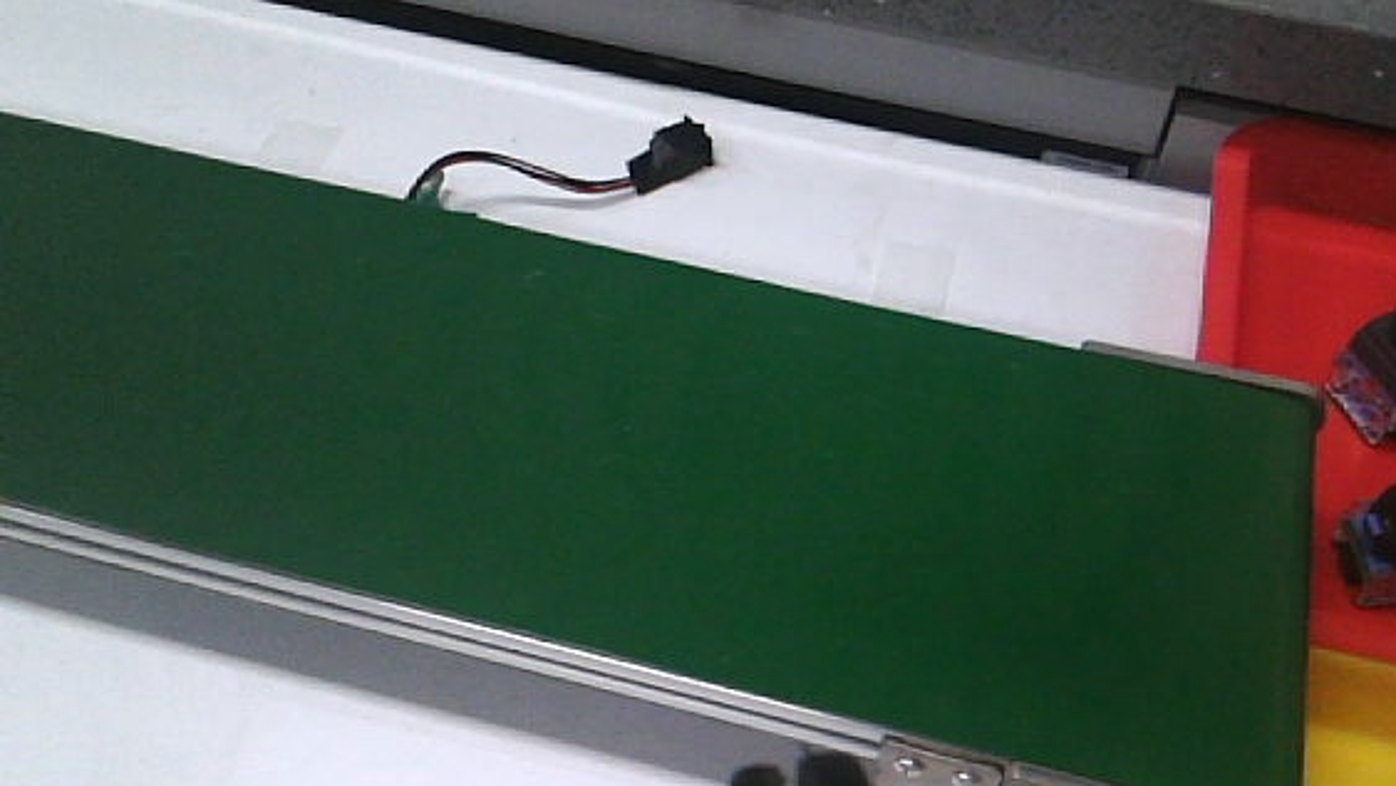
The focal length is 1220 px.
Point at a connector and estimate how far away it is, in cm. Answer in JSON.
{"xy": [680, 150], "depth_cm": 53.8}
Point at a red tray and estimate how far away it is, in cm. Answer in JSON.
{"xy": [1325, 207], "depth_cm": 52.9}
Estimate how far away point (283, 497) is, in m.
0.360
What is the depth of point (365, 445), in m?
0.371
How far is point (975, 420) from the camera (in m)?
0.383
